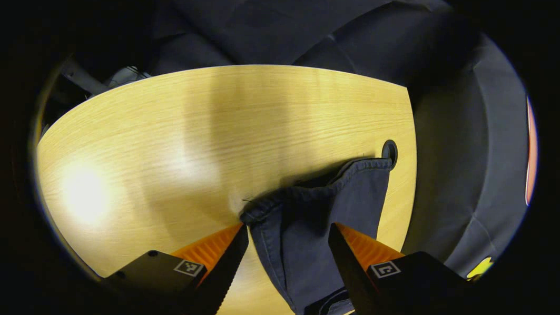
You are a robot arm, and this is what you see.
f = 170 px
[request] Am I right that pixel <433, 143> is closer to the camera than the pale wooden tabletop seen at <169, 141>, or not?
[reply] No.
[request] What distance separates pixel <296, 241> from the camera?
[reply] About 16.9 centimetres.
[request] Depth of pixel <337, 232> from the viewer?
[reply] About 12.7 centimetres.
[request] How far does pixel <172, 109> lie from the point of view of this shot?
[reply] About 13.0 centimetres.
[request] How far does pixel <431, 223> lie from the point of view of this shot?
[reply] About 28.6 centimetres.
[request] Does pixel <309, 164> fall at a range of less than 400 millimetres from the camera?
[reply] Yes.
